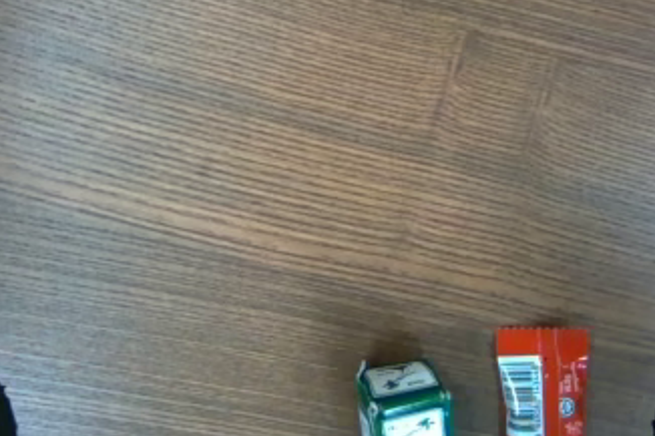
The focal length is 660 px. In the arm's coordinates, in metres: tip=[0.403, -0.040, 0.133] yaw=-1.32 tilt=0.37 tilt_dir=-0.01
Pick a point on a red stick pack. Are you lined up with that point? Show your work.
Red stick pack: at (541, 350)
Where the gripper would land: (297, 232)
Gap right in the image ≈ 0.092 m
Gap up in the image ≈ -0.046 m
Image right, in the arm's axes = (cos(yaw), sin(yaw)) = (cos(-1.32), sin(-1.32)) = (0.248, -0.969)
Image up, in the arm's axes = (-sin(yaw), cos(yaw)) = (0.969, 0.248)
Move = gap right × image right + gap up × image up = 0.092 × (0.248, -0.969) + (-0.046) × (0.969, 0.248) = (-0.022, -0.101) m
Target = tip + move = (0.403, -0.040) + (-0.022, -0.101) = (0.381, -0.141) m
Distance to move = √((-0.022)² + (-0.101)²) = 0.103 m
Lined up (within 0.02 m)? 0.103 ≥ 0.02, so no
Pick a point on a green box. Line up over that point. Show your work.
Green box: at (406, 404)
Where the gripper would land: (297, 232)
Gap right in the image ≈ 0.036 m
Gap up in the image ≈ -0.056 m
Image right, in the arm's axes = (cos(yaw), sin(yaw)) = (cos(-1.32), sin(-1.32)) = (0.248, -0.969)
Image up, in the arm's axes = (-sin(yaw), cos(yaw)) = (0.969, 0.248)
Move = gap right × image right + gap up × image up = 0.036 × (0.248, -0.969) + (-0.056) × (0.969, 0.248) = (-0.045, -0.049) m
Target = tip + move = (0.403, -0.040) + (-0.045, -0.049) = (0.358, -0.089) m
Distance to move = √((-0.045)² + (-0.049)²) = 0.067 m
Lined up already (within 0.02 m)? 0.067 ≥ 0.02, so no
